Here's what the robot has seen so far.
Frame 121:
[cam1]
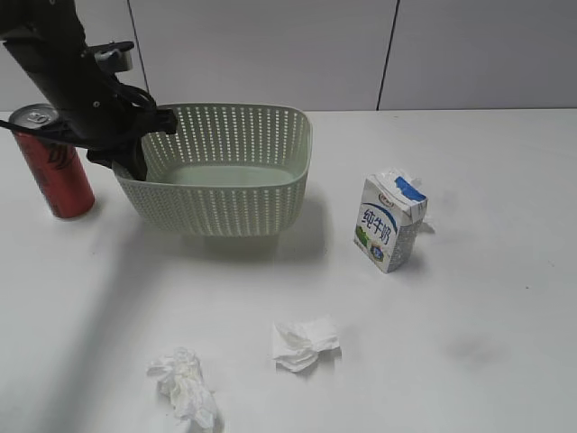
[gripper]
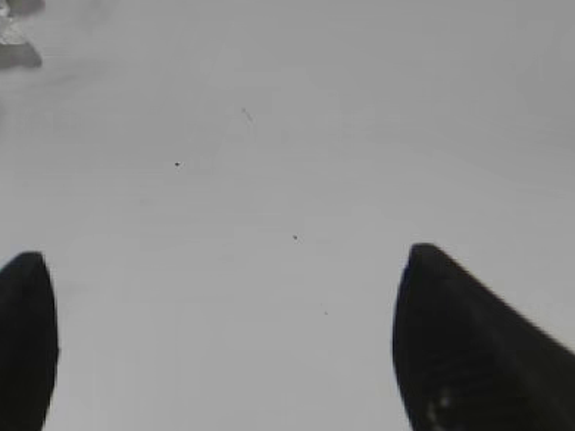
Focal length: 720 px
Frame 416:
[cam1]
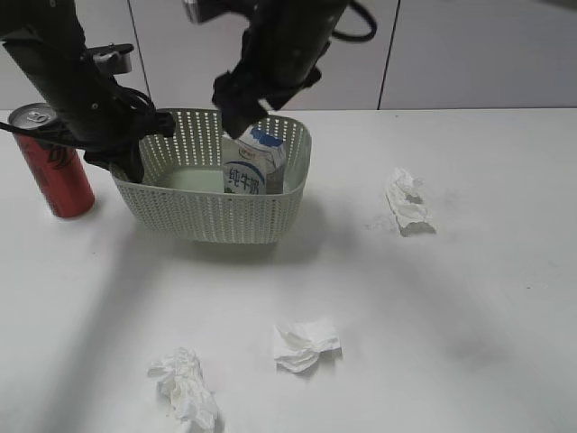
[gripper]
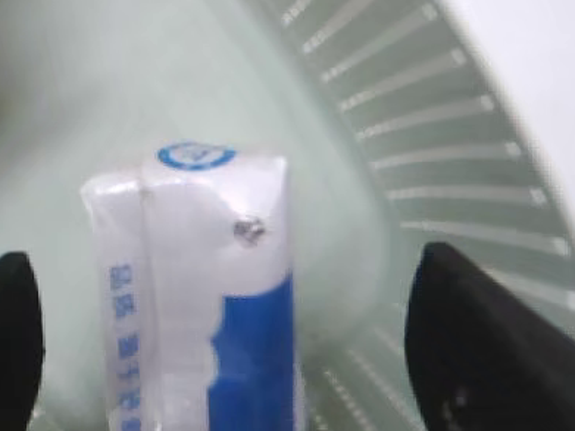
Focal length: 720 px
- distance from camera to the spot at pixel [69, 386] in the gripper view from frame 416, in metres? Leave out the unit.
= 0.277
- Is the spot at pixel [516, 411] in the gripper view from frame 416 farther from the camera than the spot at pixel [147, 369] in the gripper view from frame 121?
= no
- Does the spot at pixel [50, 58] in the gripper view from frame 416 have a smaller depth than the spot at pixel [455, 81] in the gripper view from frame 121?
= yes
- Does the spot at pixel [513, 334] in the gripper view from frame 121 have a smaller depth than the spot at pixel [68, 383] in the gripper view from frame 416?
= yes
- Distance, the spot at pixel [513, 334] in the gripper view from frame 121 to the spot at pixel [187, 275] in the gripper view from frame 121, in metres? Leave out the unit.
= 0.282
